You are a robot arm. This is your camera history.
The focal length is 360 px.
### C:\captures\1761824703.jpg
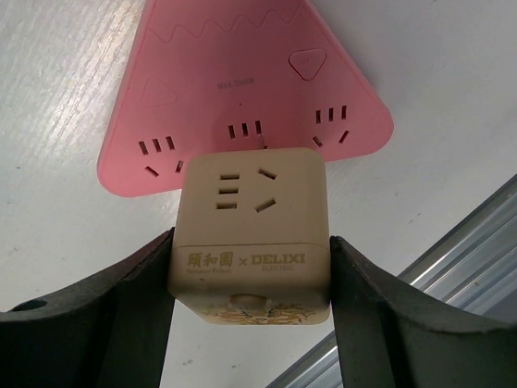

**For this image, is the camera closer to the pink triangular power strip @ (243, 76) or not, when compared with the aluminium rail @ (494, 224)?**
Yes.

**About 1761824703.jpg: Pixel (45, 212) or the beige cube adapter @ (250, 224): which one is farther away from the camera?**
Pixel (45, 212).

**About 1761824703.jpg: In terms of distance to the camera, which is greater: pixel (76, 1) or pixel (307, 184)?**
Pixel (76, 1).

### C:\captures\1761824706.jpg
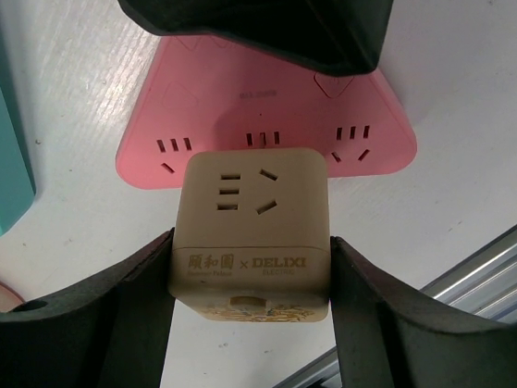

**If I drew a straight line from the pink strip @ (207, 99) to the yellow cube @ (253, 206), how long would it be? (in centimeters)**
5.4 cm.

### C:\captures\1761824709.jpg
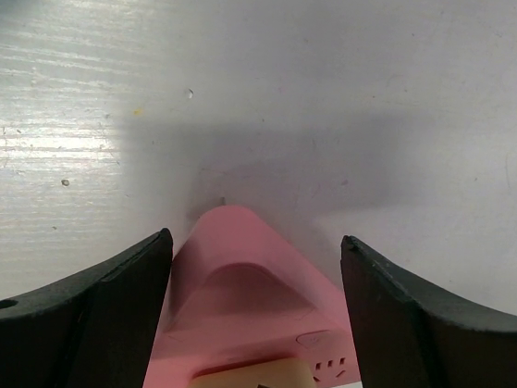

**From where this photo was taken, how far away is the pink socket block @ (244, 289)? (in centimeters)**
13.1 cm.

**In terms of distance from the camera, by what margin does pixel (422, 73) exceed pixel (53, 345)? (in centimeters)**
8.4 cm.

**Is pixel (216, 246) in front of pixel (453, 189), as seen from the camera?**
Yes.

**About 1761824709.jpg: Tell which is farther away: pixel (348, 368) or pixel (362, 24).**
Pixel (348, 368).

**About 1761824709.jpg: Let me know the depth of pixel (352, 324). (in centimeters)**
12.6 cm.

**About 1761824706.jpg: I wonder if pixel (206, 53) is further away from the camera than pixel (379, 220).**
No.

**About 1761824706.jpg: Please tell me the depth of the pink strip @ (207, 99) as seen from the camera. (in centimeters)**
15.3 cm.

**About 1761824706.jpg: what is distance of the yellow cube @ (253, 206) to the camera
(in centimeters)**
12.8 cm.

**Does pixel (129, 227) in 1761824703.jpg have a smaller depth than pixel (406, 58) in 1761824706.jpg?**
No.

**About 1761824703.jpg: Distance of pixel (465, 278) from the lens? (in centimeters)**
28.9 cm.

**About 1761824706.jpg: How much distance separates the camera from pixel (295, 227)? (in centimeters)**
12.2 cm.

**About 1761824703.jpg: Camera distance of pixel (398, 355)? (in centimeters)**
6.6 cm.

